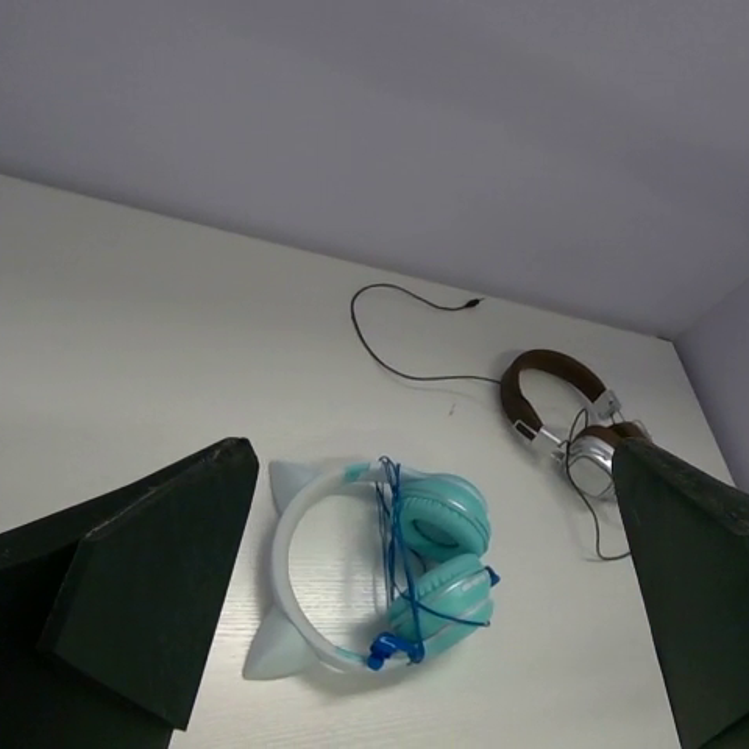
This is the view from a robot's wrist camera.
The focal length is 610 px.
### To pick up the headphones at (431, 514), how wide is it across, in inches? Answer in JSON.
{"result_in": 6.4}

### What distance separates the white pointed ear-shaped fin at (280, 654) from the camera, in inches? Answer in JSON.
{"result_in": 17.2}

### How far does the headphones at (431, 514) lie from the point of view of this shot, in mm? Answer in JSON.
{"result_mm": 496}

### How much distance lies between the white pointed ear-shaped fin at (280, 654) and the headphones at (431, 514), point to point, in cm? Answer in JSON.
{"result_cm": 15.1}

